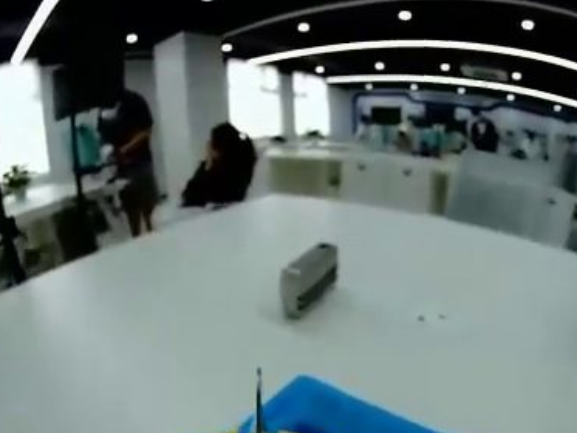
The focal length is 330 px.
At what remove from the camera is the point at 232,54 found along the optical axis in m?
4.86

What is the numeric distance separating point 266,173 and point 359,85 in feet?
11.01

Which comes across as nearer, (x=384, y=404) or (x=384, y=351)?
(x=384, y=404)

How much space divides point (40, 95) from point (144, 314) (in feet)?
14.61

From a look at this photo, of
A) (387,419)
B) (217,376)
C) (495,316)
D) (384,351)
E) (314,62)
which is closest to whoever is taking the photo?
(387,419)

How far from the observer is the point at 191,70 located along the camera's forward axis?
366.6 centimetres

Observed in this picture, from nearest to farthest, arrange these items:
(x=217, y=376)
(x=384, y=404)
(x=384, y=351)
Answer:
(x=384, y=404), (x=217, y=376), (x=384, y=351)

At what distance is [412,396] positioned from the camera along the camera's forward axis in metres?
0.28

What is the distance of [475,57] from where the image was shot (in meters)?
4.21

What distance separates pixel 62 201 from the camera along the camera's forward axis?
5.517 ft

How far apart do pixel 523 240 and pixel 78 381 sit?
39.79 inches

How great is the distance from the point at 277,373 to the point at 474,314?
12.01 inches

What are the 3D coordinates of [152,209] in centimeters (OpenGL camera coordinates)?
(-109.7, 8.0, -250.9)

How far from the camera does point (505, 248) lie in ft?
2.21

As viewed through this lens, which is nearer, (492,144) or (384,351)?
(384,351)

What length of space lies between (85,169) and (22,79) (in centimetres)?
307.7

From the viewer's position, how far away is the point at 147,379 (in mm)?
297

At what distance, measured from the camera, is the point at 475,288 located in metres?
0.49

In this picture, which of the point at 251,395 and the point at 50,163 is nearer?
the point at 251,395

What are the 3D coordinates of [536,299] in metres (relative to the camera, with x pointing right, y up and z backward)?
(0.441, -0.120, -0.444)

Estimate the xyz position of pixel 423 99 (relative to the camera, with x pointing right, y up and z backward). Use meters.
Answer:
(2.374, 2.120, -5.207)

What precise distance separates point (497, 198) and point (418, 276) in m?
0.99

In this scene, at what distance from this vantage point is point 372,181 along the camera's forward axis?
2.66 metres
